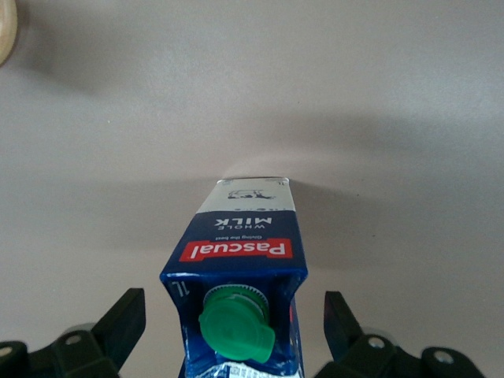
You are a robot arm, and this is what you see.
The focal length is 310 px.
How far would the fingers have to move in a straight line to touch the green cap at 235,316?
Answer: About 33 millimeters.
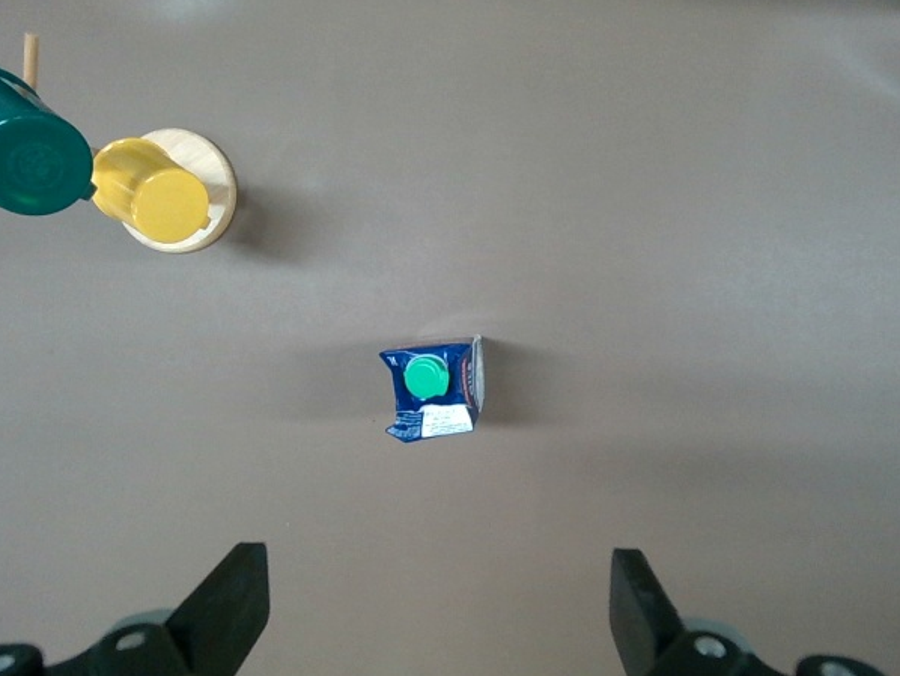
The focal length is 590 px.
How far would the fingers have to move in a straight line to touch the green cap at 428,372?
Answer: About 282 millimeters.
